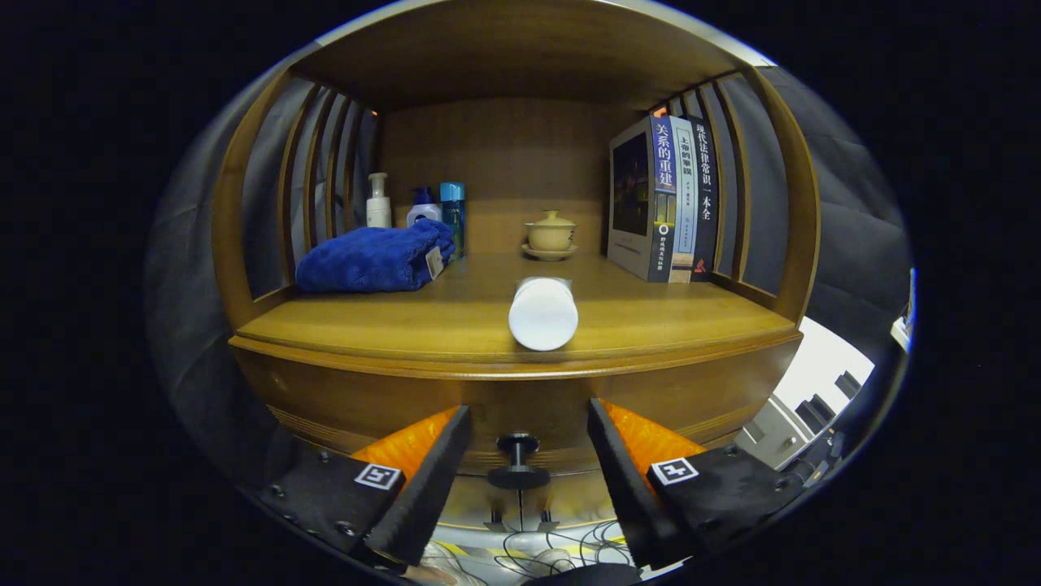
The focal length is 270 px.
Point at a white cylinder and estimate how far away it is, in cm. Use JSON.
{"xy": [543, 312], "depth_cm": 13.9}
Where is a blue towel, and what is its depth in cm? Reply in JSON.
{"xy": [370, 261], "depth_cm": 23.6}
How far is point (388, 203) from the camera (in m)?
0.408
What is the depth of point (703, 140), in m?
0.228
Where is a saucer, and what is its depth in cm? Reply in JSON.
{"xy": [547, 255], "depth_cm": 40.6}
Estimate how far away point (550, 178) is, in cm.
44.4
